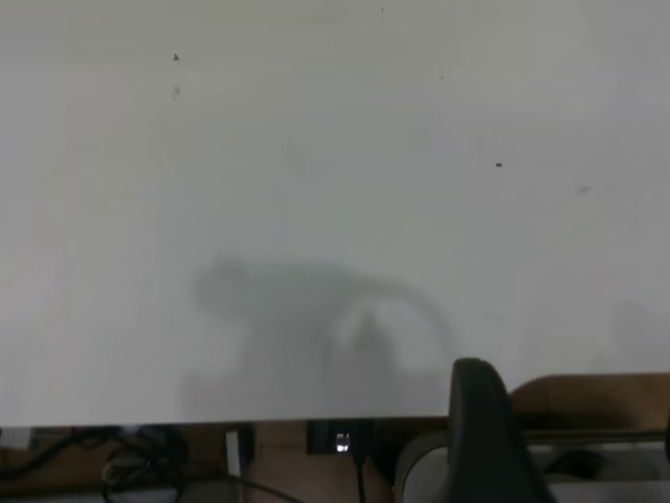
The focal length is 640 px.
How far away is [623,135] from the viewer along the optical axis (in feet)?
1.35

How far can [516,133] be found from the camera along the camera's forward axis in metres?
0.41

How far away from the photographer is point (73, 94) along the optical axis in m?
0.40

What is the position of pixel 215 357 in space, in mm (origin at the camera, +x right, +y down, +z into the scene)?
(-79, 62, 400)

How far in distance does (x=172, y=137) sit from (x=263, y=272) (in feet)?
0.33

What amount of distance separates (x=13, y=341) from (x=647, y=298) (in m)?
0.40

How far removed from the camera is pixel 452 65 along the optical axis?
1.340 ft

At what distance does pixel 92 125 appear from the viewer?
400 mm

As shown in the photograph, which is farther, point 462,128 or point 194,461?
point 194,461

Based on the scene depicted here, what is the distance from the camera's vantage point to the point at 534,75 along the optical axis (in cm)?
41.0

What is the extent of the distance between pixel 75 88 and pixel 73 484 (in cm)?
108.9

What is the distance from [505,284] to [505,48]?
149 mm

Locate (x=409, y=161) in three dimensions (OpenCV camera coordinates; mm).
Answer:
(43, -62, 407)

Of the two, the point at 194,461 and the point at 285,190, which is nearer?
the point at 285,190

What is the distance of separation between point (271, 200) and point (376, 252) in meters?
0.07

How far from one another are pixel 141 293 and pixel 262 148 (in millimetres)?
118

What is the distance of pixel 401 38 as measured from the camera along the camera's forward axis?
1.337 ft

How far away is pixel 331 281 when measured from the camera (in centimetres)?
40.3

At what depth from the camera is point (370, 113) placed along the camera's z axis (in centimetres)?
40.6

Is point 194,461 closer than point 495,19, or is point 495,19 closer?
point 495,19

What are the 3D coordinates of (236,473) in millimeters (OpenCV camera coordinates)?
(-209, 421, 1270)
